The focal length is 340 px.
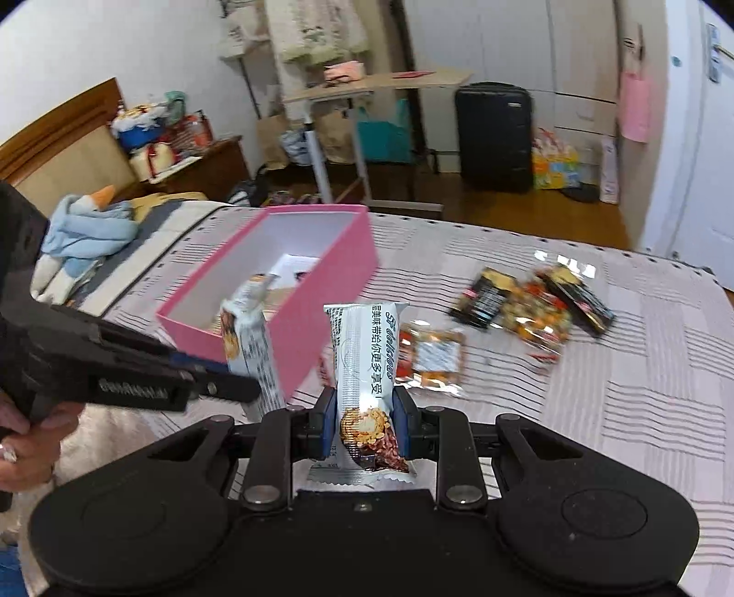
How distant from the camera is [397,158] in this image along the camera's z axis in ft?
5.05

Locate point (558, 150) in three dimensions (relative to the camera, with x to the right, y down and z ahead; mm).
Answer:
(985, -846, 1375)

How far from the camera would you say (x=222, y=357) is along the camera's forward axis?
1.275 ft

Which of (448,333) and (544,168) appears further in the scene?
(544,168)

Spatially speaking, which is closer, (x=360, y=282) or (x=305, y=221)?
(x=360, y=282)

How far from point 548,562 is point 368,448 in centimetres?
9.0

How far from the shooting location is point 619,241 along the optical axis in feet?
3.80

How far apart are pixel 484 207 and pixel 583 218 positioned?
49.3cm

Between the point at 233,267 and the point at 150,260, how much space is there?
0.45 m

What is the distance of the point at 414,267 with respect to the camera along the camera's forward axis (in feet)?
1.79

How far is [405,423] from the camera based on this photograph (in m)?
0.11

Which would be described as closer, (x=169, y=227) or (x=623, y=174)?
(x=169, y=227)

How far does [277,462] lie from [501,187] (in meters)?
1.76

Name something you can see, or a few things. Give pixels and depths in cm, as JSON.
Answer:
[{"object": "light desk", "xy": [367, 87], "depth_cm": 86.8}, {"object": "blue soft toy", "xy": [87, 225], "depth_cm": 78.5}]

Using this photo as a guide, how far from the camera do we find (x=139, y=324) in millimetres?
596

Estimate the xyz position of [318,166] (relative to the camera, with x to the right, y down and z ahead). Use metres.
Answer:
(-0.160, -0.542, 1.138)

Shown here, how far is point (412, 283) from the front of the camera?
0.52m

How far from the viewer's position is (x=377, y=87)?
0.86 meters
